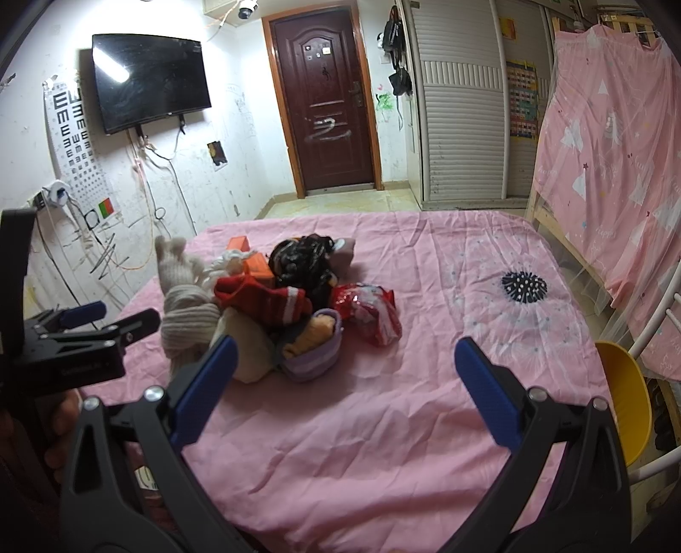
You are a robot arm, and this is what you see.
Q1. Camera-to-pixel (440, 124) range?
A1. 164cm.

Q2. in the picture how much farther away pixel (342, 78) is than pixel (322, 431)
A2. 190cm.

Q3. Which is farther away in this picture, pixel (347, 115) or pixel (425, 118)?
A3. Pixel (347, 115).

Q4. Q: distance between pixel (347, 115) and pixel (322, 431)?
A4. 267cm.

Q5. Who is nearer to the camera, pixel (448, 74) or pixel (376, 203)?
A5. Pixel (448, 74).

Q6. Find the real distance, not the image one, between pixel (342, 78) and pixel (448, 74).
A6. 110cm.

